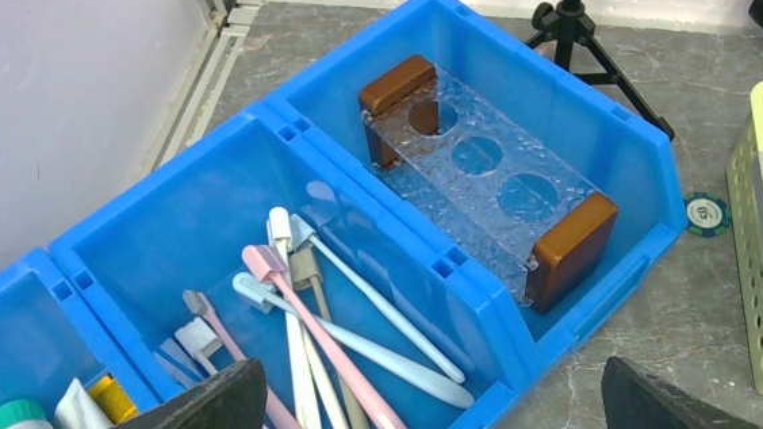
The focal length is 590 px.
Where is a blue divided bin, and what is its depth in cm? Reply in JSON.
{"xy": [612, 146], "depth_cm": 36.5}
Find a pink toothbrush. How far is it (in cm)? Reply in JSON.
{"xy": [265, 265], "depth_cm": 38.4}
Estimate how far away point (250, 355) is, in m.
0.406
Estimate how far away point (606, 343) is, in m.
0.404
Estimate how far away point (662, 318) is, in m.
0.411
